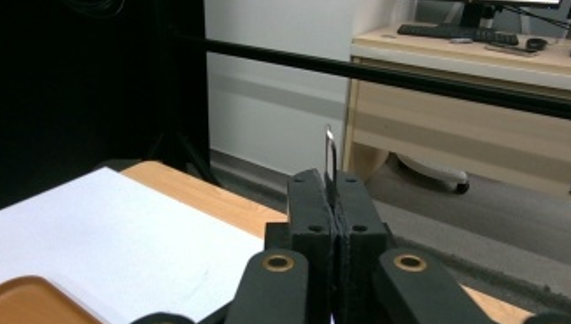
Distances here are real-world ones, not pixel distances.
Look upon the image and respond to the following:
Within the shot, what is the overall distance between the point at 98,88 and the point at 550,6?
5.224 feet

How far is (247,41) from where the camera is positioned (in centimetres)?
163.9

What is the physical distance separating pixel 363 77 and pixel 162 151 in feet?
2.968

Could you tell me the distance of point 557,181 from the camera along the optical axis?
3.909 ft

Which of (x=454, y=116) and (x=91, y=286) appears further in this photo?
(x=454, y=116)

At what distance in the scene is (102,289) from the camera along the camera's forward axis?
1.465ft

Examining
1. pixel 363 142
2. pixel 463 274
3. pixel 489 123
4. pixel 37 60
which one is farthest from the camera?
pixel 363 142

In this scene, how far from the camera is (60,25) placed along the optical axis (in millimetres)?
1149

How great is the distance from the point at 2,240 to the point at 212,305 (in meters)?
0.328

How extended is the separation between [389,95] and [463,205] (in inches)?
27.66

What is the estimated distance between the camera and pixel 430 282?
0.208 feet

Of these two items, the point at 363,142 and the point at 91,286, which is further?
the point at 363,142

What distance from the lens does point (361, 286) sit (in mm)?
79

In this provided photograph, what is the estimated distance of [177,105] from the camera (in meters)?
1.551

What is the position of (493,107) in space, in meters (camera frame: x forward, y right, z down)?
(1.220, 0.670, -0.174)

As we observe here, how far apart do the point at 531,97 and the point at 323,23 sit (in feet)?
2.537

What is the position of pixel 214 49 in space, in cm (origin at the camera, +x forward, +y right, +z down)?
(137.7, -25.2, -39.9)

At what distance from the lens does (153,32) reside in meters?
1.376

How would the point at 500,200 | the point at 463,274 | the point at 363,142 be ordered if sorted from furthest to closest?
1. the point at 500,200
2. the point at 363,142
3. the point at 463,274

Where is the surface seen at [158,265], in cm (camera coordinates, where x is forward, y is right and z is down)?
(48.7, -16.4, 13.4)

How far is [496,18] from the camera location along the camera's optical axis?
163.5 centimetres

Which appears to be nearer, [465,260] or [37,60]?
[37,60]

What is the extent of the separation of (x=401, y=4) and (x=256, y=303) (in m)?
1.869
